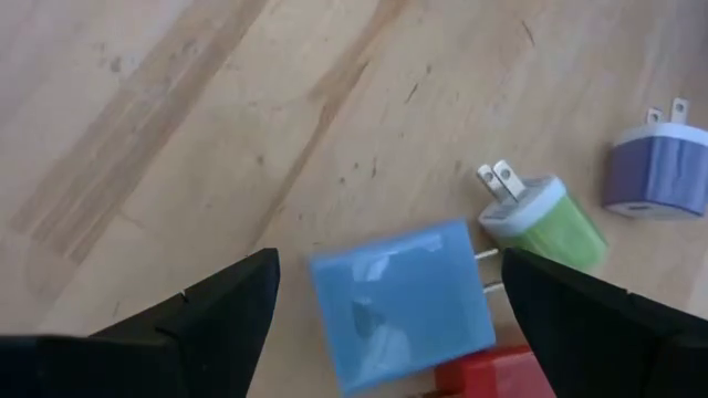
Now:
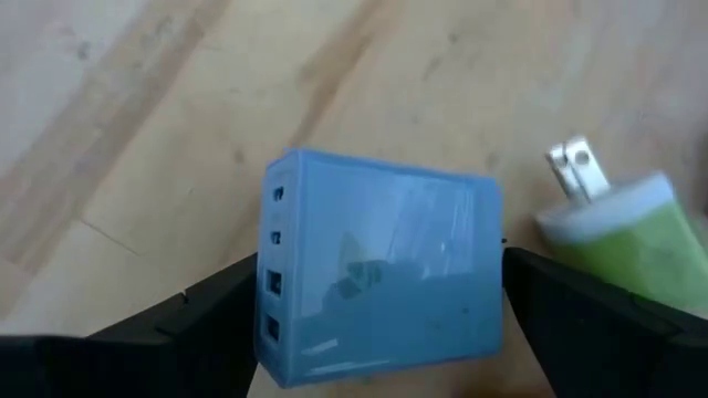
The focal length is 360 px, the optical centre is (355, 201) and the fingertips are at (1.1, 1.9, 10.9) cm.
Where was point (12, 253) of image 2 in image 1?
[59, 245]
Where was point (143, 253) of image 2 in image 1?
[176, 242]
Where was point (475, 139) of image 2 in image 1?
[445, 149]
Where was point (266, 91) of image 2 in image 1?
[280, 105]
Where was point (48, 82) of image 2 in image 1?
[84, 92]
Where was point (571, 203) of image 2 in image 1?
[501, 205]
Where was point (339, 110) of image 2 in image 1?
[341, 123]
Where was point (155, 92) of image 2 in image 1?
[184, 103]
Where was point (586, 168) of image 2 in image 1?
[509, 180]
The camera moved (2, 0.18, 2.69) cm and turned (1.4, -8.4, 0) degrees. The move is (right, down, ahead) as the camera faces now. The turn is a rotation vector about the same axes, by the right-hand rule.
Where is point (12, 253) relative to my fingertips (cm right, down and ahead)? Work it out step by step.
Match in image 1: (59, 245)
Lens distortion: small
With the camera's turn undone = (59, 245) rotated by (-1.4, 8.4, 0) degrees = (138, 249)
Disparity in x = 138 - 12 = 126 px
Pixels from centre = 138 - 355 = -217 px
Depth = (focal length × move right - pixels from centre × move ahead) / disparity = (360 × 2 - (-217) × 2.69) / 126 = (720 - (-583.73)) / 126 = 1303.73 / 126 = 10.3 cm
Right of the camera = (x - centre x) × depth / focal length = (12 - 355) × 10.3 / 360 = -9.8 cm
Down from the camera = (y - centre y) × depth / focal length = (253 - 201) × 10.3 / 360 = 1.5 cm
From the fingertips = (right, down, depth) - fingertips = (-9.8, 1.5, 10.3) - (1.1, 1.9, 10.9) = (-10.9, -0.4, -0.6) cm
Between the fingers? no
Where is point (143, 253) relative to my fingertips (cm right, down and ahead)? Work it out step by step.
Match in image 1: (176, 242)
Lens distortion: small
With the camera's turn undone = (176, 242) rotated by (-1.4, 8.4, 0) degrees = (237, 248)
Disparity in x = 237 - 143 = 94 px
Pixels from centre = 237 - 355 = -118 px
Depth = (focal length × move right - pixels from centre × move ahead) / disparity = (360 × 2 - (-118) × 2.69) / 94 = (720 - (-317.42)) / 94 = 1037.42 / 94 = 11.0 cm
Right of the camera = (x - centre x) × depth / focal length = (143 - 355) × 11.0 / 360 = -6.5 cm
Down from the camera = (y - centre y) × depth / focal length = (253 - 201) × 11.0 / 360 = 1.6 cm
From the fingertips = (right, down, depth) - fingertips = (-6.5, 1.6, 11.0) - (1.1, 1.9, 10.9) = (-7.6, -0.3, 0.1) cm
Between the fingers? no
